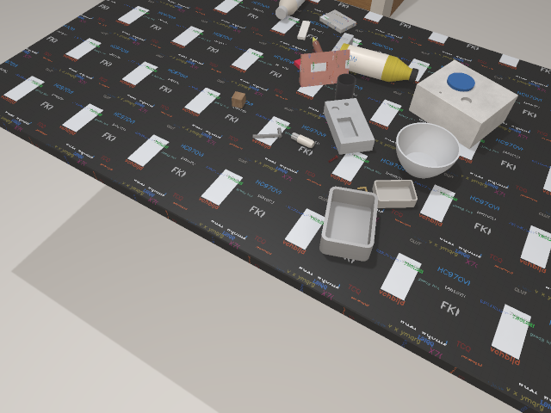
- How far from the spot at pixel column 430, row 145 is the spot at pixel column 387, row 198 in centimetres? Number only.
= 15.7
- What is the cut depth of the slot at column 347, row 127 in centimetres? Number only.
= 1.0
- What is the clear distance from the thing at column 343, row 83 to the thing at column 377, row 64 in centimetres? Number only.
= 7.2
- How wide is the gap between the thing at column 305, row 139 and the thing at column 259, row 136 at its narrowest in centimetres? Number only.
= 1.9
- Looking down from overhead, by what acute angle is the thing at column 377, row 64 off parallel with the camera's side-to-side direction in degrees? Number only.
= 24
